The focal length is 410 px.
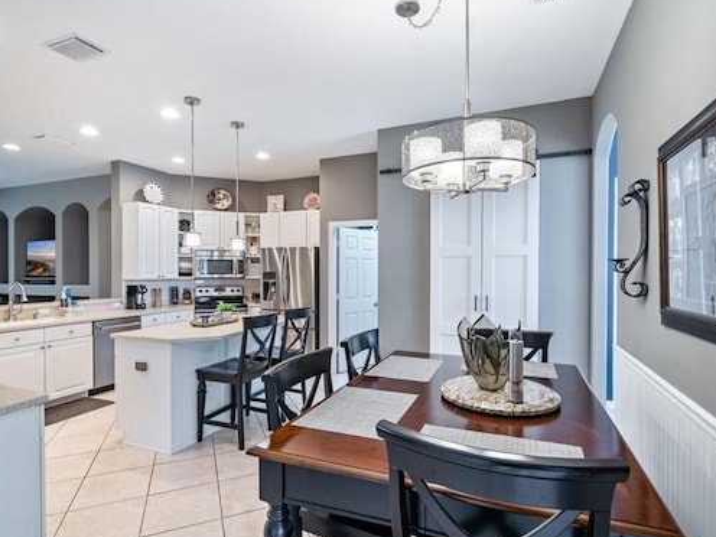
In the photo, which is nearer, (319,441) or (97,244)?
(319,441)

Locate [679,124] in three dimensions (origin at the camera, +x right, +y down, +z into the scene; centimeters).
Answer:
(130, -58, 165)

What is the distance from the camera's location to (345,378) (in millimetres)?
5219

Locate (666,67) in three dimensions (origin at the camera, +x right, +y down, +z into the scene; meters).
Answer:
(1.35, -0.89, 1.80)

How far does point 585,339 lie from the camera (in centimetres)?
355

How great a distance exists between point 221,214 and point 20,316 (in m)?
2.70

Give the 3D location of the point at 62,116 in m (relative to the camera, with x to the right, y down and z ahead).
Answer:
(-2.76, -1.43, 3.81)

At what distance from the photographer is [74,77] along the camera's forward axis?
3044 mm

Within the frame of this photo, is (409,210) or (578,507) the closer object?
(578,507)

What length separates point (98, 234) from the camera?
6057 millimetres

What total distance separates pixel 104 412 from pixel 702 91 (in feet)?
16.4

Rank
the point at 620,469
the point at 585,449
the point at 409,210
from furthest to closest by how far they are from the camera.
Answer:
the point at 409,210 > the point at 585,449 > the point at 620,469

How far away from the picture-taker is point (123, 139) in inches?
177

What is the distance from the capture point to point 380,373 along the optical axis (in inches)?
85.4

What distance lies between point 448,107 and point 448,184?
6.26 ft

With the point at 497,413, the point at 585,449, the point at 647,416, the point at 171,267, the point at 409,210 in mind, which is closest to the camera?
the point at 585,449

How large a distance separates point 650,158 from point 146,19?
281 cm

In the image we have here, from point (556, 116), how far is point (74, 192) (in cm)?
679

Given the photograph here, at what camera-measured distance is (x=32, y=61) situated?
2796mm

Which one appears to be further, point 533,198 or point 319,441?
point 533,198

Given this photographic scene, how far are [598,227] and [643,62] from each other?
5.19ft

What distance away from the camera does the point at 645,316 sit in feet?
6.85

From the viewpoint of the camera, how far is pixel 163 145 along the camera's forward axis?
4.72 metres
